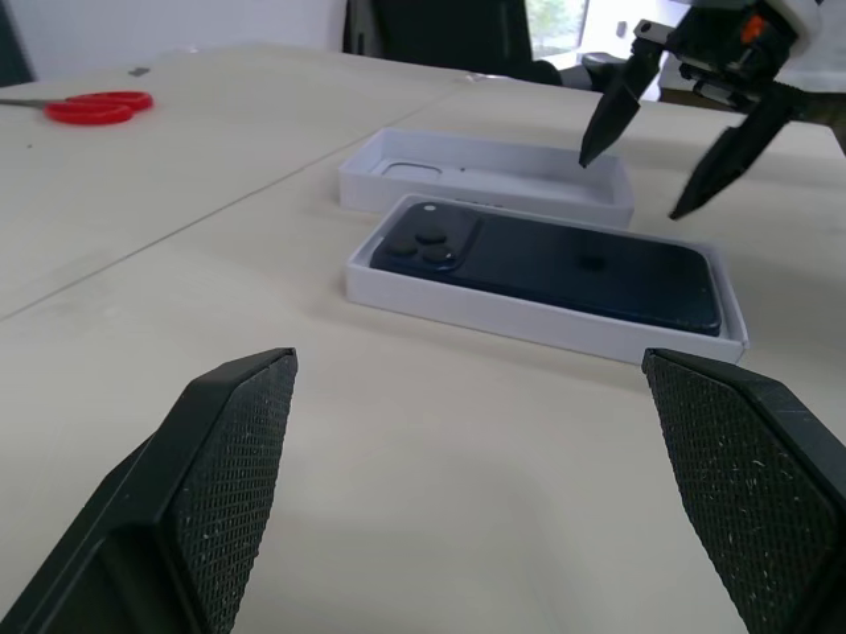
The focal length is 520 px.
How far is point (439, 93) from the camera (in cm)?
64.9
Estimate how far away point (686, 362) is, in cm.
9.0
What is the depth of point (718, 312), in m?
0.235
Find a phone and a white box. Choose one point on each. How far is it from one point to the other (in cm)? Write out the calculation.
Phone: pixel (480, 254), depth ≈ 26.6 cm
White box: pixel (545, 324), depth ≈ 23.4 cm
Gap in the image plane ≈ 4.4 cm
Depth gap = 26.6 - 23.4 = 3.2 cm
Total distance = sqrt(gap in the image plane^2 + depth gap^2) = sqrt(4.4^2 + 3.2^2) = 5.4 cm
